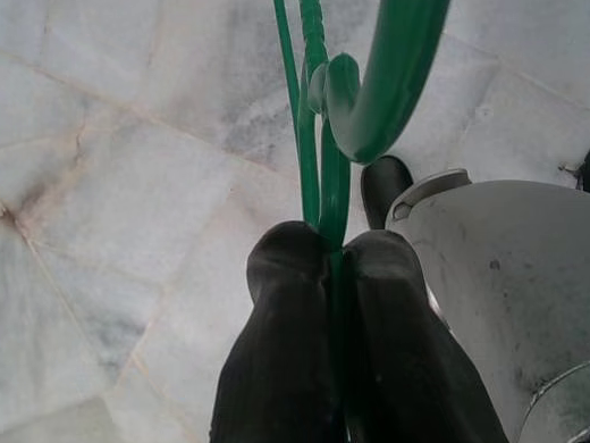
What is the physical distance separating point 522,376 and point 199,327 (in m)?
0.612

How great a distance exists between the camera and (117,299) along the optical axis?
692 mm

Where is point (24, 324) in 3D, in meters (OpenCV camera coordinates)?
(-0.429, 0.163, 0.720)

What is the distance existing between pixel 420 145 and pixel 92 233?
1.577 ft

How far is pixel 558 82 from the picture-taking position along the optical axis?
0.569m

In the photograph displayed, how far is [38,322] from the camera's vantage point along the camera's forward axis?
0.716 m

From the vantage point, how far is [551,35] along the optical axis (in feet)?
1.838

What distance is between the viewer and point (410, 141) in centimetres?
60.2

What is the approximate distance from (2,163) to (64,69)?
0.167 meters

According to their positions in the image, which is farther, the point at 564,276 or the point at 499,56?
the point at 499,56

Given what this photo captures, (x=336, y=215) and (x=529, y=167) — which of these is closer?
(x=336, y=215)

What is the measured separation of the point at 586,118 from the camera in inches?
22.60

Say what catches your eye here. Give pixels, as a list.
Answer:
- green hanger (385,69)

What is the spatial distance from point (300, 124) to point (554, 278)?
8.7cm

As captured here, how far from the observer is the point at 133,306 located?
69.2 centimetres

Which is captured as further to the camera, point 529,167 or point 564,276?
point 529,167

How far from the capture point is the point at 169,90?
62.0cm

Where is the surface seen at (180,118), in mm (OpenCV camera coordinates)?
(-154, -138, 626)
